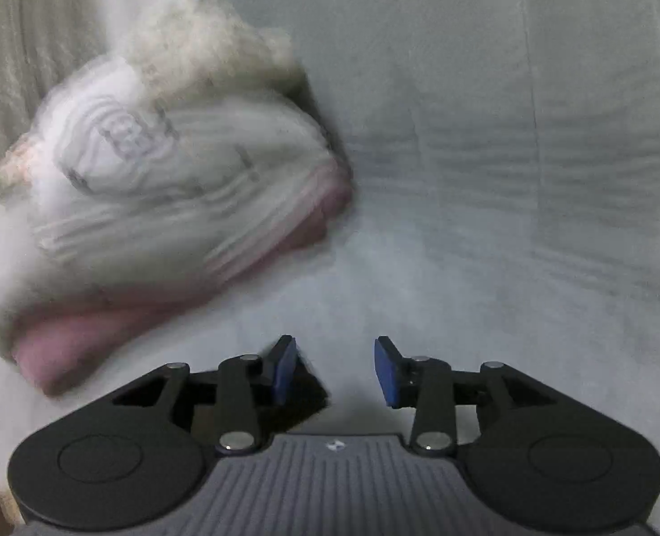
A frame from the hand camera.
Range to pixel 319,354? (Unit: centimeters) No need to be exact.
Answer: 27 cm.
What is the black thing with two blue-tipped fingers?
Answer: It is a robot gripper with its two fingers held apart.
Can you tell how far pixel 113,315 is from the camera? (Unit: centimeters) No need to be exact.
Answer: 30 cm.
Need depth of pixel 79,328 from the camera. (Unit: centimeters) No need to be exact.
Answer: 28 cm.
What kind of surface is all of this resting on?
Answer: A pale grey-white sheet
What's the distance to the grey sheet seen at 493,312 from the camera position? (Unit: centimeters) No need to be exact.
Answer: 24 cm.
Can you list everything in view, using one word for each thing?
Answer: Gripper, bundle, sheet
